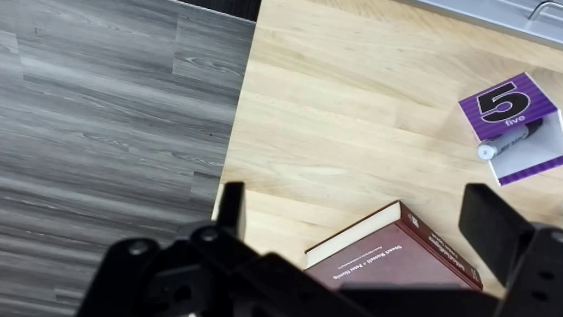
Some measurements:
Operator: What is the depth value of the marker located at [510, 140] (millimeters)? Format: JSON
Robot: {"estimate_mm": 437}
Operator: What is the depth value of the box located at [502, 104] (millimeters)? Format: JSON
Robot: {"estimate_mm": 456}
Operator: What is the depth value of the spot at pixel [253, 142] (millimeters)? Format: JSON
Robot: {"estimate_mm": 553}
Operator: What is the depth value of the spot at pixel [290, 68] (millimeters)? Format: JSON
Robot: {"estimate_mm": 482}
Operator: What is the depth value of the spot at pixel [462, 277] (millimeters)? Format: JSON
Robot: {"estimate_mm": 647}
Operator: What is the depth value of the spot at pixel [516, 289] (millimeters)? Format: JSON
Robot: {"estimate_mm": 88}
